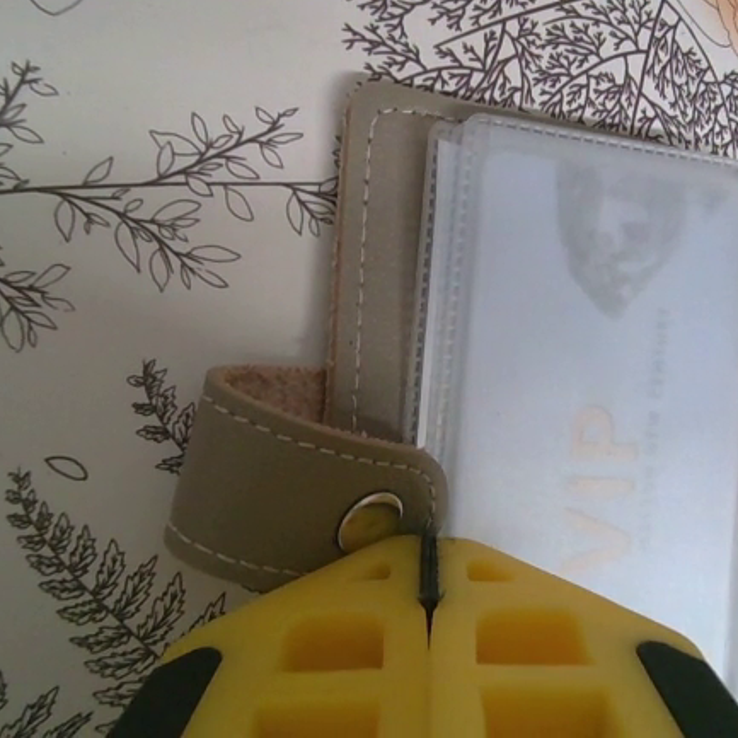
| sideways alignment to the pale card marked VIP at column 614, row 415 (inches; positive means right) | 1.1 |
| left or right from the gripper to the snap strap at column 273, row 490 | left |
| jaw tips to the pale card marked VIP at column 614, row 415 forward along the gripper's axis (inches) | 0.7 |
